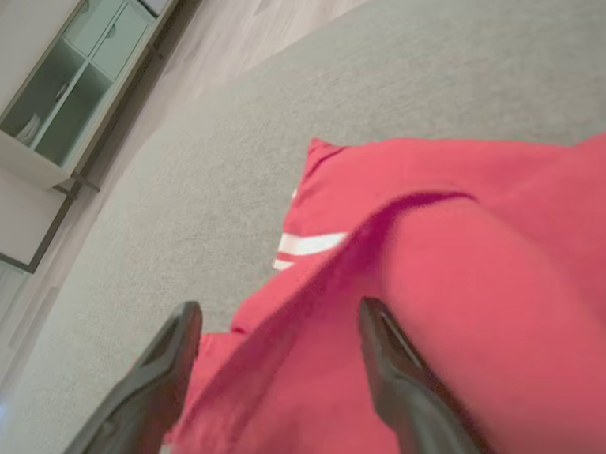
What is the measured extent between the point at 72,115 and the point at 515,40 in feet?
7.03

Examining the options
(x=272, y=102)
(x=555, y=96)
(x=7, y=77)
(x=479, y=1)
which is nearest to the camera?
(x=555, y=96)

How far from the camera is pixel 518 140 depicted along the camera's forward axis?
142 mm

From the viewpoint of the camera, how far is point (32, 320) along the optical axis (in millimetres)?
1546

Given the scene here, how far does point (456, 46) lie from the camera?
0.19m

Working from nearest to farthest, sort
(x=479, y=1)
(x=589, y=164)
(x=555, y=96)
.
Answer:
(x=589, y=164) → (x=555, y=96) → (x=479, y=1)

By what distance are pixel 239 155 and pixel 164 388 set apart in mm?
223

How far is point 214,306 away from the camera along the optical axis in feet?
0.67

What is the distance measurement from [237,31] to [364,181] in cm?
179.5

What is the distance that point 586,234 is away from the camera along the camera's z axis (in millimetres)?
100

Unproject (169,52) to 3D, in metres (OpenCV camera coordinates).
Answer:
(-0.772, -1.000, 2.327)

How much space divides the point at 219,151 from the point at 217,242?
10.0 cm

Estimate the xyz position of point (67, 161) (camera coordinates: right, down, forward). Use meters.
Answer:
(-1.129, -0.317, 1.834)

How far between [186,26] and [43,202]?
130.0cm

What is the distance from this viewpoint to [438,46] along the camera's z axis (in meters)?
0.20

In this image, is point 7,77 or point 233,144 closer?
point 233,144

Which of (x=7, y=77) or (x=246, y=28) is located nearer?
(x=246, y=28)

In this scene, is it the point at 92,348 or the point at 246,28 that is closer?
the point at 92,348

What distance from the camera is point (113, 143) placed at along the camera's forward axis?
213.2 cm

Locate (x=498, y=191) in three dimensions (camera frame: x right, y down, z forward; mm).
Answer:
(57, -10, 121)

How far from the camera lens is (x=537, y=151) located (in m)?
0.12

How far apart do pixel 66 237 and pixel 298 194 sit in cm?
201.0

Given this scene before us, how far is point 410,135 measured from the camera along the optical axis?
0.583ft
